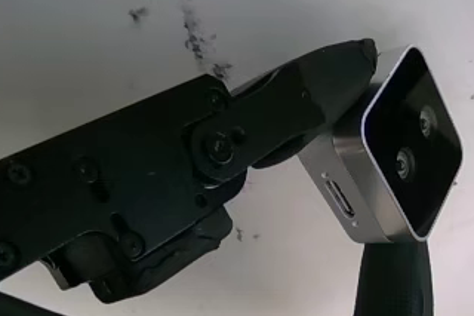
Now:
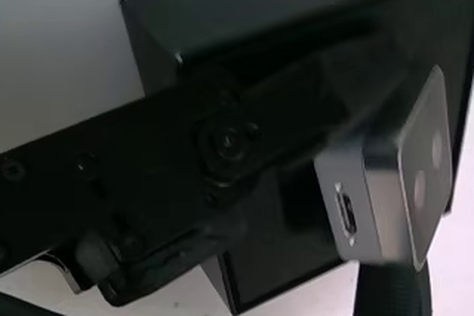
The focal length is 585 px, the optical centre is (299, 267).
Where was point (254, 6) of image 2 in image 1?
out of view
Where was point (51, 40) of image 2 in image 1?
out of view
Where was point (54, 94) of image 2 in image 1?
out of view
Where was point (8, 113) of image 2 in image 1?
out of view
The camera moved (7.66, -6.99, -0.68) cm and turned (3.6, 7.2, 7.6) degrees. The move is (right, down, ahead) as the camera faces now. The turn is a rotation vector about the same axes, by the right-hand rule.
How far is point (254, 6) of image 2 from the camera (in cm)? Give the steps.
In image 1: out of view, so can't triangulate
Estimated depth ≈ 13.5 cm
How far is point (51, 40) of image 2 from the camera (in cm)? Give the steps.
In image 1: out of view, so can't triangulate
Estimated depth ≈ 14.2 cm
